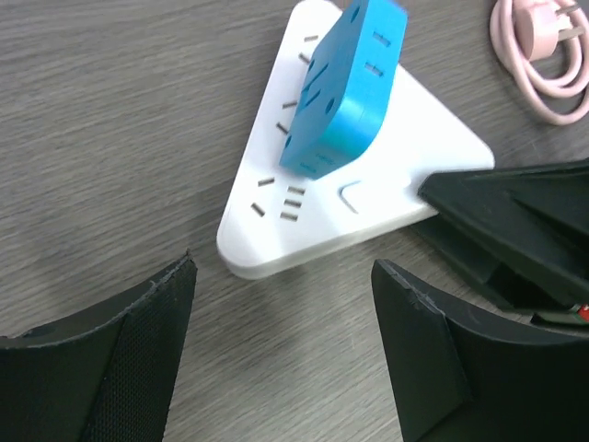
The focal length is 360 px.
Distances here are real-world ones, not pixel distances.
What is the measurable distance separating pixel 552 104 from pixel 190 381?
315mm

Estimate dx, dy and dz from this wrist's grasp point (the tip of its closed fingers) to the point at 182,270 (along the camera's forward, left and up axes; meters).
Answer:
(-0.017, 0.038, 0.001)

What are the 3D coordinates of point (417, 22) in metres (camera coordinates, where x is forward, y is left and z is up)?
(0.251, -0.086, 0.141)

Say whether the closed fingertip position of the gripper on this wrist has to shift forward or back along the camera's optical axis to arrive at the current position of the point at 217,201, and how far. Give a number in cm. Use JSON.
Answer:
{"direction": "forward", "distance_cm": 3.8}

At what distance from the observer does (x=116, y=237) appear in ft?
0.559

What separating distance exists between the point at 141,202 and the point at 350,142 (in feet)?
0.366

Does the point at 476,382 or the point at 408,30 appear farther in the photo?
the point at 408,30

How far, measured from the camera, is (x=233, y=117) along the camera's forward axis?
0.653 feet

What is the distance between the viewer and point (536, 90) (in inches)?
10.68

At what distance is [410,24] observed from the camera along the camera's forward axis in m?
0.249

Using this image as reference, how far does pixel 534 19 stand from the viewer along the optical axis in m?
0.240

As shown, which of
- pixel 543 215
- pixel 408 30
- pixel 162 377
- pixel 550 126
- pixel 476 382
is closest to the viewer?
pixel 476 382

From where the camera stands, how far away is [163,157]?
7.24 inches

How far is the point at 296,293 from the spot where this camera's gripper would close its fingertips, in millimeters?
44

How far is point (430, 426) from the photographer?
0.303 feet

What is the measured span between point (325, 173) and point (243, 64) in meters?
0.107

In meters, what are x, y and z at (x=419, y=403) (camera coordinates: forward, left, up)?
(0.099, -0.034, -0.050)

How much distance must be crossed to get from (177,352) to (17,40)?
17.3 centimetres

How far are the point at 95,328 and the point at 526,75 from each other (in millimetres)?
296

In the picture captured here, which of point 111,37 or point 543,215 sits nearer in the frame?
point 543,215

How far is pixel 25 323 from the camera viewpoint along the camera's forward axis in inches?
6.04

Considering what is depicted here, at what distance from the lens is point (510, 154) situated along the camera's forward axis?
25.1cm

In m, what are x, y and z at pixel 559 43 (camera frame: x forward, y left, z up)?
(0.290, -0.214, 0.146)

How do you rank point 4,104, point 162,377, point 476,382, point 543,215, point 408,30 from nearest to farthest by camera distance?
1. point 476,382
2. point 162,377
3. point 543,215
4. point 4,104
5. point 408,30

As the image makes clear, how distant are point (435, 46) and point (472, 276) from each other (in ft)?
0.542

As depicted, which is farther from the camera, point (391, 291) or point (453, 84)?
point (453, 84)

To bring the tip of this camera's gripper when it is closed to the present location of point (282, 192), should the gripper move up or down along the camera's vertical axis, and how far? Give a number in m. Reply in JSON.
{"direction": "up", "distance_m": 0.031}
